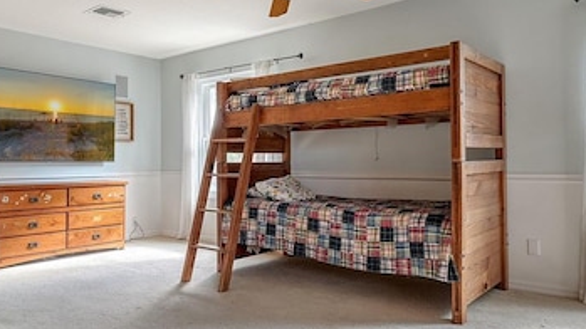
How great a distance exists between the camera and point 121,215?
4837mm

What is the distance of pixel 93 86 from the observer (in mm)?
4940

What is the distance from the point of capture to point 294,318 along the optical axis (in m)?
2.82

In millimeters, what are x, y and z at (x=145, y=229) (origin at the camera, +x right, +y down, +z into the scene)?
(-1844, 798, 5683)

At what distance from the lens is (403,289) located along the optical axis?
3563mm

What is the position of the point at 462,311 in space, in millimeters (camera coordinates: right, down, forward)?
(914, 814, 2849)

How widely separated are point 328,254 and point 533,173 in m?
1.54

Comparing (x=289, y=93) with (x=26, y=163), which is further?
(x=26, y=163)

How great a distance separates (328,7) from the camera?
168 inches

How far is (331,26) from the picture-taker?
4577 mm

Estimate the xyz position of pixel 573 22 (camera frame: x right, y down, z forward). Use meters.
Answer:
(1.82, -0.95, 3.46)

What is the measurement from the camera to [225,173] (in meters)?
3.61

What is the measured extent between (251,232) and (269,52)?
210 centimetres

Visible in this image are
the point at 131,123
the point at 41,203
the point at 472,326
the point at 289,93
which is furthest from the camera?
the point at 131,123

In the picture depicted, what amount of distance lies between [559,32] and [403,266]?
1924 mm

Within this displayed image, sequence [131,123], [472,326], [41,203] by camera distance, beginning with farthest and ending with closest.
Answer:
[131,123]
[41,203]
[472,326]

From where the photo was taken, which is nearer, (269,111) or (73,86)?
(269,111)

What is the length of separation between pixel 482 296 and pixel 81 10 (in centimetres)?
387

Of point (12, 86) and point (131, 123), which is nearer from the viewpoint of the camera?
point (12, 86)

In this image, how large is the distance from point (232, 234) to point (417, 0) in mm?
2459

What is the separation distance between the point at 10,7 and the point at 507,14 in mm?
3962

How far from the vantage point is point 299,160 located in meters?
4.73

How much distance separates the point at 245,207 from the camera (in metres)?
3.81
